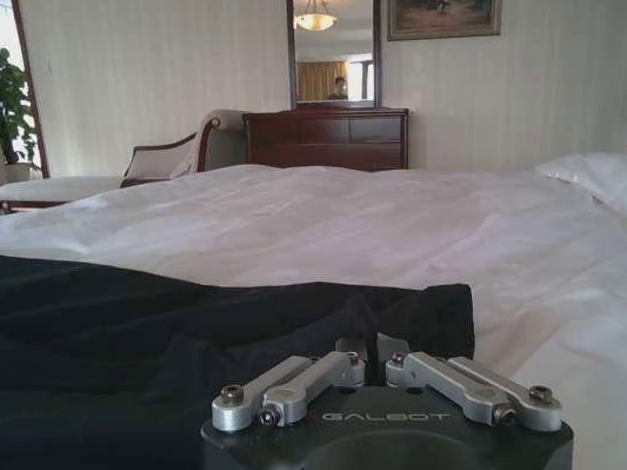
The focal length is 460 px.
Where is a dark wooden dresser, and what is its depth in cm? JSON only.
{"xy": [354, 138], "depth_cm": 317.1}
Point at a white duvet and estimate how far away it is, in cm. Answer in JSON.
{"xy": [597, 273], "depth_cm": 45.3}
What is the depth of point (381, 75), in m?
3.49
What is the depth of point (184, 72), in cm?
375.3
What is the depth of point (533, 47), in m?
3.27
